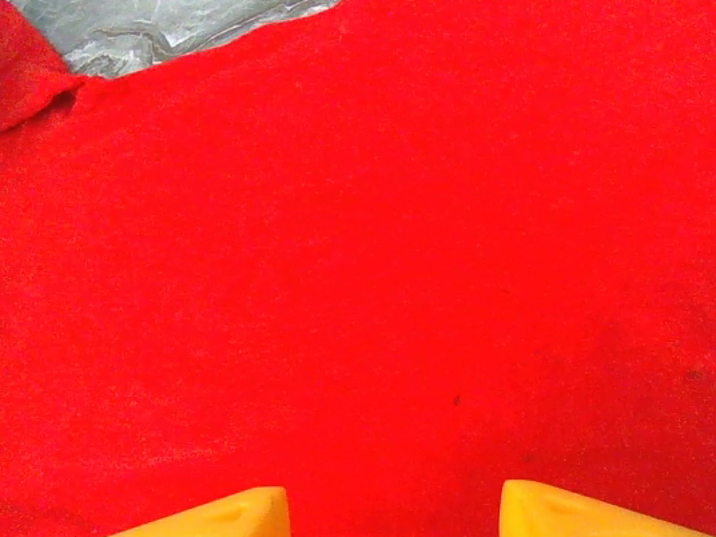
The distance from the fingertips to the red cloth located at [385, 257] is 4.1 inches.
